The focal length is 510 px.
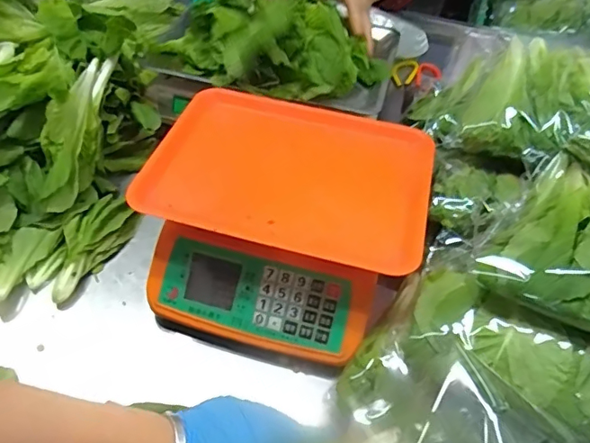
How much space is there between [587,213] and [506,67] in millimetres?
224

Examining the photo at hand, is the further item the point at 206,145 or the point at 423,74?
the point at 423,74

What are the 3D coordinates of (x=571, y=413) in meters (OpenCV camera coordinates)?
(0.215, 0.150, 0.406)

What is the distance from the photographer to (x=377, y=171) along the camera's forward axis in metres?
0.569

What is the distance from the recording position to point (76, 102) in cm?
63.4

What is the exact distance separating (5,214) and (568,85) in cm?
66.7

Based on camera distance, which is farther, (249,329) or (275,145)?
(275,145)

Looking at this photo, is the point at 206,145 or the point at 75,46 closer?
the point at 206,145

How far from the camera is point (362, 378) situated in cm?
48.5

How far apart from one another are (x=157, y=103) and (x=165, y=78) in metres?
0.038

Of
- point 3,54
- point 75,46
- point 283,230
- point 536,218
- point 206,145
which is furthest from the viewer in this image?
point 75,46

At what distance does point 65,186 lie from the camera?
2.044 feet

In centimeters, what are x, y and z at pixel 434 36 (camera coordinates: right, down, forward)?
(27.3, -36.1, 100.9)

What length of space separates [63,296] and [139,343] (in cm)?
10.1

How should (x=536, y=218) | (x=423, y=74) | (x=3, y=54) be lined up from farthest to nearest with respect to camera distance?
(x=423, y=74), (x=3, y=54), (x=536, y=218)

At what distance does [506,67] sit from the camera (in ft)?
1.993

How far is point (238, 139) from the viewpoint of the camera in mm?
581

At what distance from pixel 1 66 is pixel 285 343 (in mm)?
493

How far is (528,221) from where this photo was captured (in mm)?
462

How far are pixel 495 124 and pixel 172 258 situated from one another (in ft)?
1.246

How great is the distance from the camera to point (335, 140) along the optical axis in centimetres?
60.2

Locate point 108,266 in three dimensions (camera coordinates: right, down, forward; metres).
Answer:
(-0.224, 0.055, 0.607)

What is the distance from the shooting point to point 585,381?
1.334 ft
